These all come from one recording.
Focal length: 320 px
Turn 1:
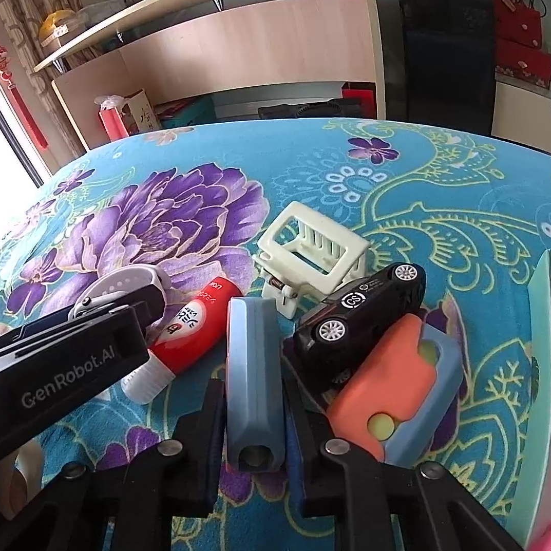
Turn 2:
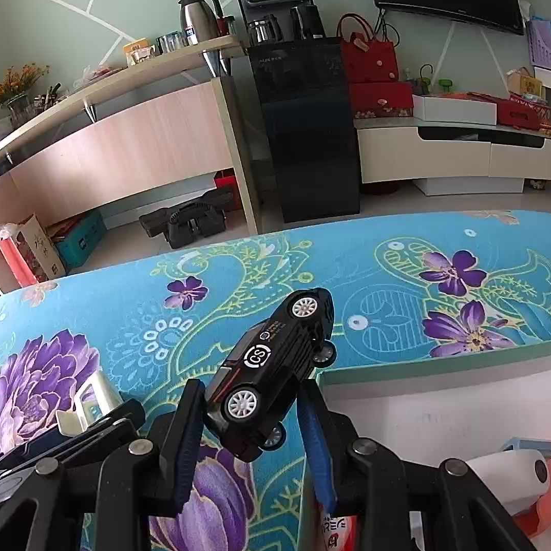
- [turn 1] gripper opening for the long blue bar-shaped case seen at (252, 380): 1.9 cm
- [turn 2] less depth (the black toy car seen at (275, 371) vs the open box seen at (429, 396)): the black toy car
